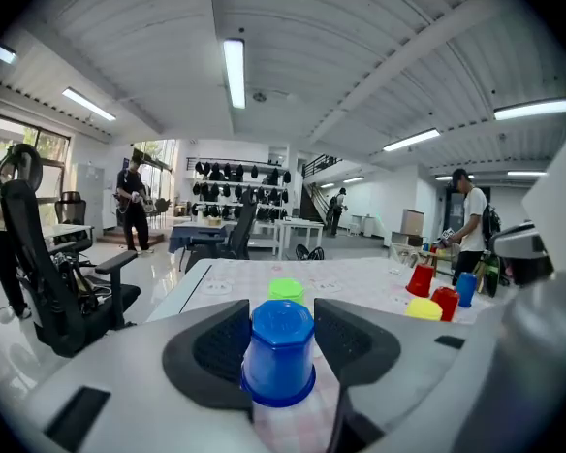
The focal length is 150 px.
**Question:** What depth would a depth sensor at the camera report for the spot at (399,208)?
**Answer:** around 4.06 m

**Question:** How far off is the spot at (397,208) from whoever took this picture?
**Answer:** around 4.12 m

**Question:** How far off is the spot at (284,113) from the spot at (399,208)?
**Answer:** around 4.38 m

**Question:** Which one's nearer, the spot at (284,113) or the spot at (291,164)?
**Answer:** the spot at (284,113)

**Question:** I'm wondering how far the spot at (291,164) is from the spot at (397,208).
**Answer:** around 3.73 m

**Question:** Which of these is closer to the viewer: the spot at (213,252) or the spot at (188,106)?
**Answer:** the spot at (213,252)

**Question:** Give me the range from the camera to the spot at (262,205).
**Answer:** around 3.03 m

